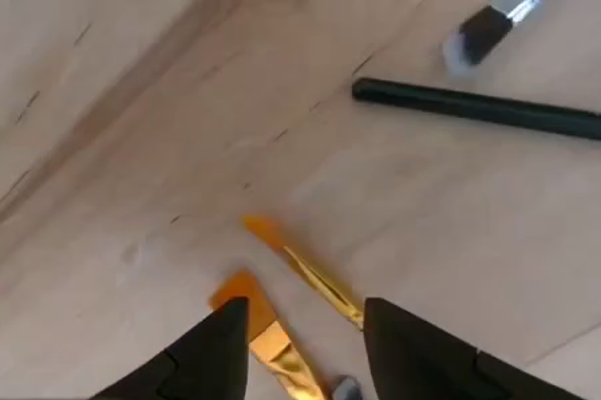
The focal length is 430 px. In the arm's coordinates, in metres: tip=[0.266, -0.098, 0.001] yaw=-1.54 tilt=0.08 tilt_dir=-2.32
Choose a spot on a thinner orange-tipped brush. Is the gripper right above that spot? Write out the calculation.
Thinner orange-tipped brush: pixel (305, 273)
Going straight down, the gripper lands at: (304, 297)
Error right in the picture ≈ 0.000 m
Error up in the picture ≈ 0.009 m
Picture right, in the arm's axes = (cos(yaw), sin(yaw)) = (cos(-1.54), sin(-1.54)) = (0.031, -1.000)
Picture up, in the arm's axes = (-sin(yaw), cos(yaw)) = (1.000, 0.031)
Move = error right * picture right + error up * picture up = 0.000 * (0.031, -1.000) + 0.009 * (1.000, 0.031) = (0.009, 0.000) m
Goal = tip + move = (0.266, -0.098) + (0.009, 0.000) = (0.275, -0.098) m
Distance to move = sqrt(0.009^2 + 0.000^2) = 0.009 m
Lined up (within 0.02 m)? 0.009 < 0.02, so yes
